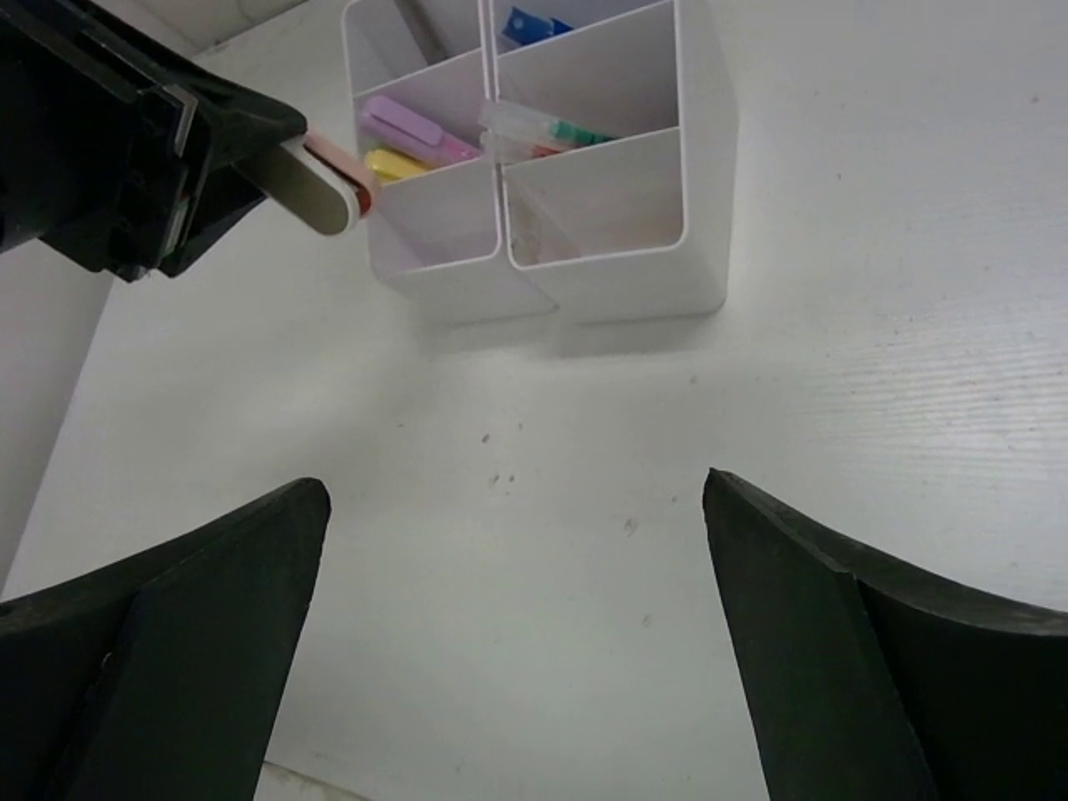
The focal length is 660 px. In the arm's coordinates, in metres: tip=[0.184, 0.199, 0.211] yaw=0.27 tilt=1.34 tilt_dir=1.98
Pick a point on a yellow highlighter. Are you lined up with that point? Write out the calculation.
Yellow highlighter: pixel (397, 162)
Going straight down, the gripper lands at: (736, 595)
Gap right in the picture ≈ -0.134 m
Gap up in the picture ≈ 0.240 m
Picture right, in the arm's axes = (cos(yaw), sin(yaw)) = (cos(0.27), sin(0.27)) = (0.964, 0.267)
Picture up, in the arm's axes = (-sin(yaw), cos(yaw)) = (-0.267, 0.964)
Move = gap right × picture right + gap up × picture up = -0.134 × (0.964, 0.267) + 0.240 × (-0.267, 0.964) = (-0.193, 0.196) m
New position = tip + move = (0.184, 0.199) + (-0.193, 0.196) = (-0.009, 0.395) m
Distance to move = √((-0.193)² + 0.196²) = 0.275 m
Lined up (within 0.02 m)? 0.275 ≥ 0.02, so no
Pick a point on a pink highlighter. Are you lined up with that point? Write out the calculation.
Pink highlighter: pixel (387, 120)
Going straight down, the gripper lands at: (736, 595)
Gap right in the picture ≈ -0.127 m
Gap up in the picture ≈ 0.251 m
Picture right, in the arm's axes = (cos(yaw), sin(yaw)) = (cos(0.27), sin(0.27)) = (0.964, 0.267)
Picture up, in the arm's axes = (-sin(yaw), cos(yaw)) = (-0.267, 0.964)
Move = gap right × picture right + gap up × picture up = -0.127 × (0.964, 0.267) + 0.251 × (-0.267, 0.964) = (-0.189, 0.208) m
New position = tip + move = (0.184, 0.199) + (-0.189, 0.208) = (-0.005, 0.407) m
Distance to move = √((-0.189)² + 0.208²) = 0.281 m
Lined up (within 0.02 m)? 0.281 ≥ 0.02, so no
